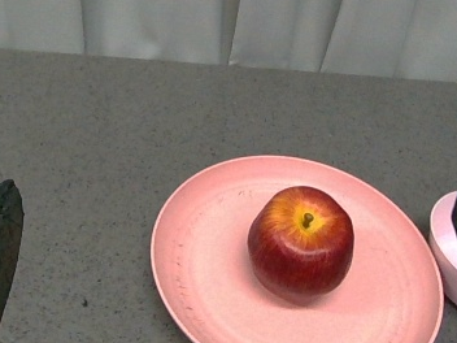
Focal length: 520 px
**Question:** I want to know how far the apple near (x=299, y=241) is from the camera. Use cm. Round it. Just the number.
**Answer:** 37

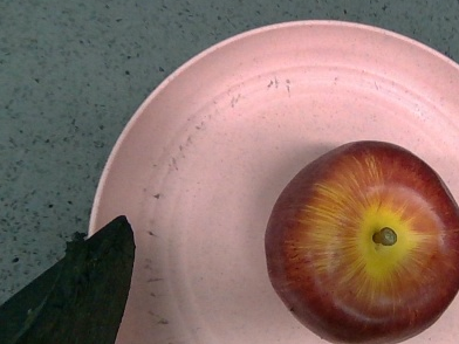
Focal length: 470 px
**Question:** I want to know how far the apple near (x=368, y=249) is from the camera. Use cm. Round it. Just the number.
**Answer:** 17

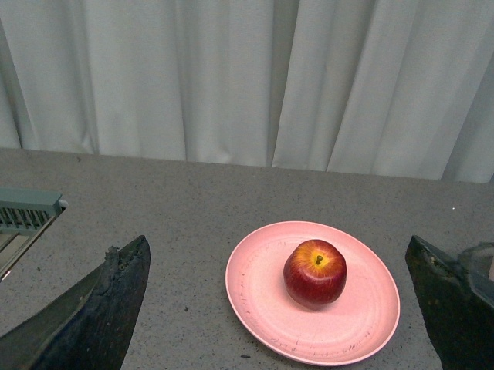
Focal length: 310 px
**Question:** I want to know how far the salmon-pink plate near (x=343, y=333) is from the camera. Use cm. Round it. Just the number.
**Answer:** 37

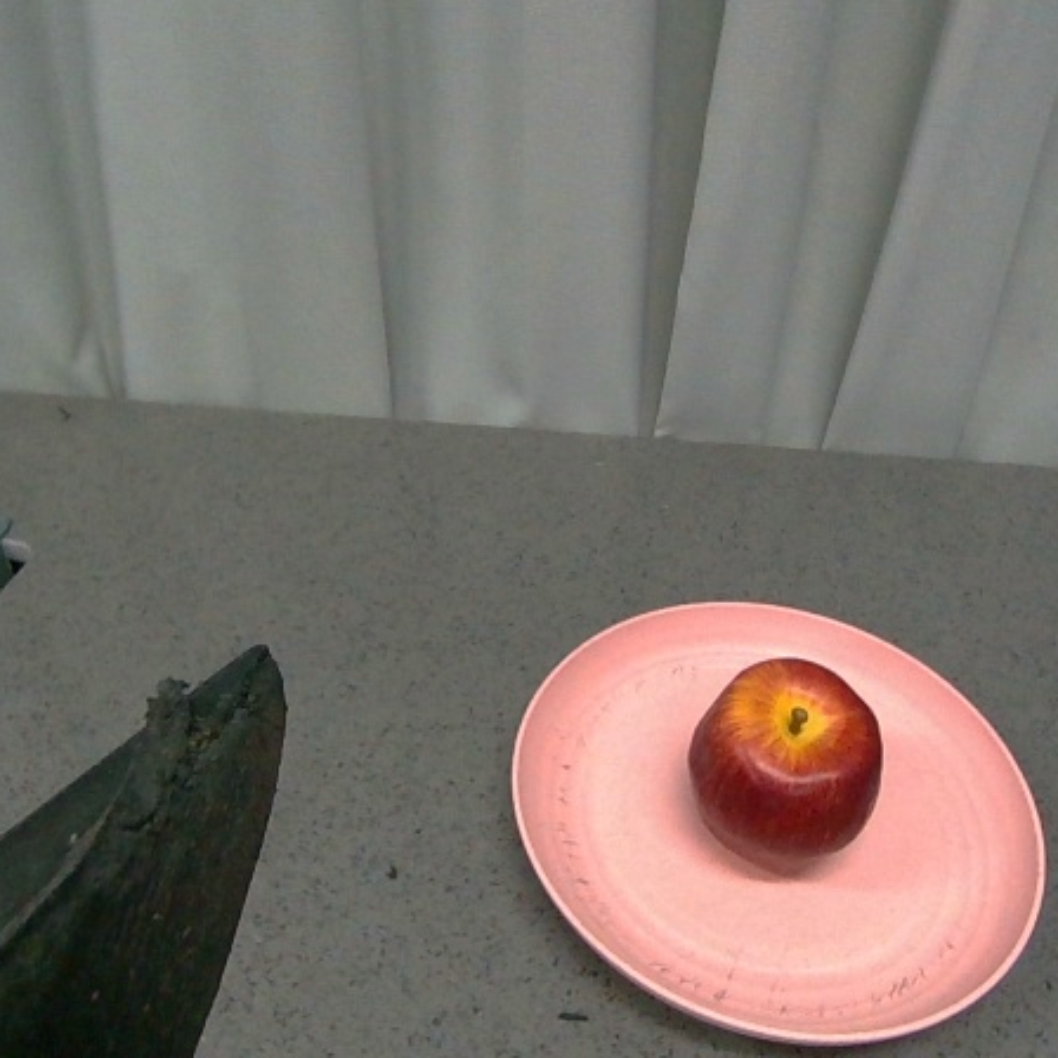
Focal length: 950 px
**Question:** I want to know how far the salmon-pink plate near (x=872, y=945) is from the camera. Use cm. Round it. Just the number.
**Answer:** 37

